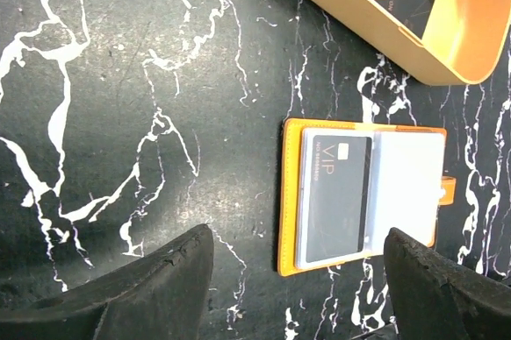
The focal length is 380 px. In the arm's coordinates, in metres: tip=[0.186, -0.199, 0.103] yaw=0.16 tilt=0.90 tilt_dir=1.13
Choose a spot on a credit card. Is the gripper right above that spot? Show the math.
Credit card: pixel (341, 152)
Spot straight below the gripper: (209, 199)
Error right in the image: about 0.089 m
Error up in the image: about 0.025 m
Image right, in the arm's axes = (cos(yaw), sin(yaw)) = (cos(0.16), sin(0.16)) = (0.987, 0.159)
Image up, in the arm's axes = (-sin(yaw), cos(yaw)) = (-0.159, 0.987)
Move = error right * image right + error up * image up = 0.089 * (0.987, 0.159) + 0.025 * (-0.159, 0.987) = (0.084, 0.039) m
New position = tip + move = (0.186, -0.199) + (0.084, 0.039) = (0.270, -0.160) m
Distance to move = sqrt(0.084^2 + 0.039^2) = 0.093 m
Lined up (within 0.02 m)? 0.093 >= 0.02, so no
